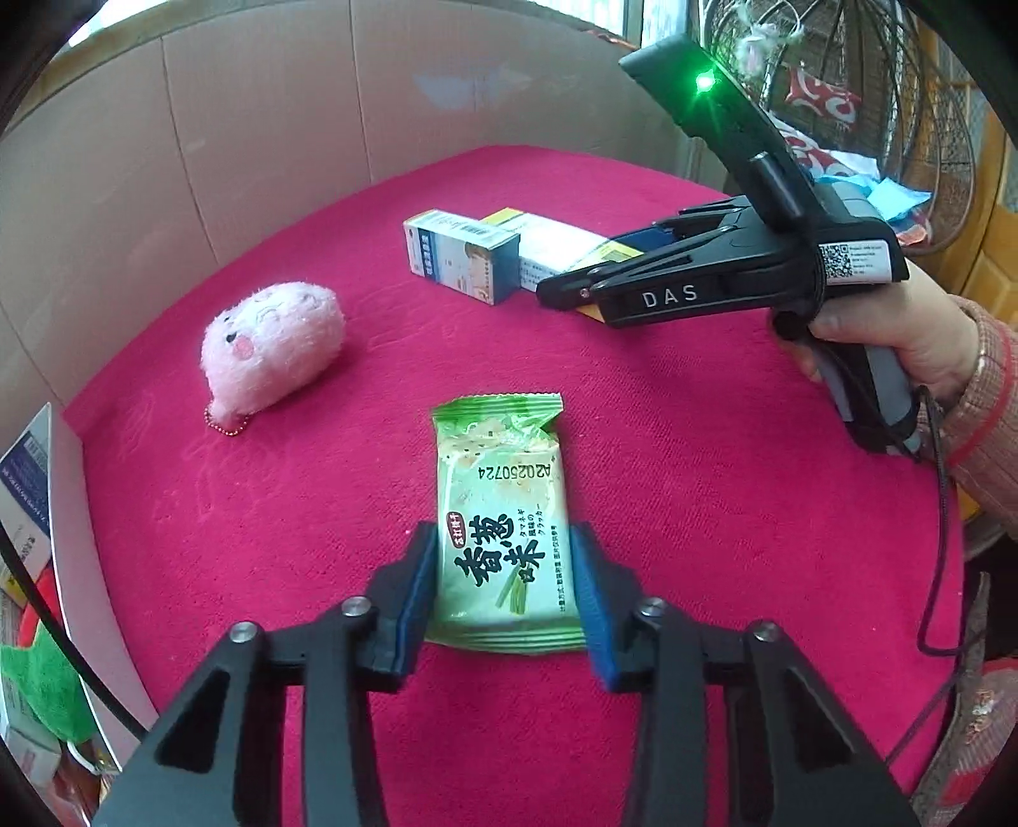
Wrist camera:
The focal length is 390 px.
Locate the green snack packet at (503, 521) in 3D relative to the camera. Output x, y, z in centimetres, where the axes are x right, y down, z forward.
(0.0, 2.7, 11.6)
